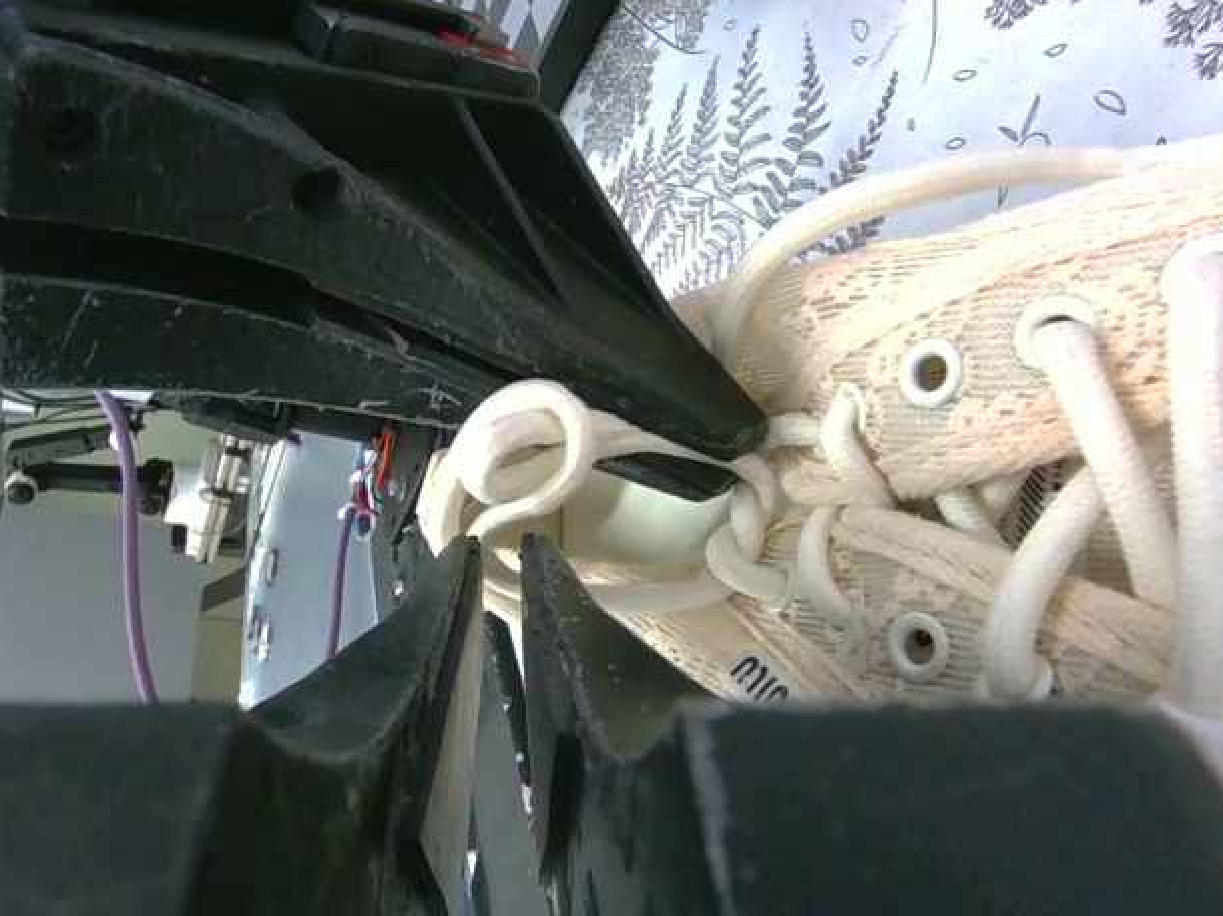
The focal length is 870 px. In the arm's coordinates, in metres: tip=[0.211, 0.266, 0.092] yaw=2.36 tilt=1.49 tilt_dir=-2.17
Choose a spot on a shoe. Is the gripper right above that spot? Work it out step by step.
Shoe: pixel (1037, 569)
Going straight down, the gripper lands at: (502, 550)
Error right in the picture: about 0.072 m
Error up in the picture: about -0.023 m
Picture right, in the arm's axes = (cos(yaw), sin(yaw)) = (cos(2.36), sin(2.36)) = (-0.710, 0.704)
Picture up, in the arm's axes = (-sin(yaw), cos(yaw)) = (-0.704, -0.710)
Move = error right * picture right + error up * picture up = 0.072 * (-0.710, 0.704) + (-0.023) * (-0.704, -0.710) = (-0.035, 0.067) m
Target = tip + move = (0.211, 0.266) + (-0.035, 0.067) = (0.176, 0.333) m
Distance to move = sqrt((-0.035)^2 + 0.067^2) = 0.076 m
Lined up (within 0.02 m)? 0.076 >= 0.02, so no
